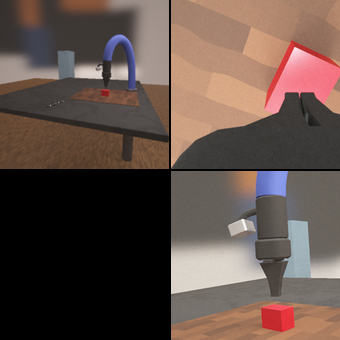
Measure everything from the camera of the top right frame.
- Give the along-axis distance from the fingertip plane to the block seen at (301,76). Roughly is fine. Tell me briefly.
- 1 in along the approach axis.
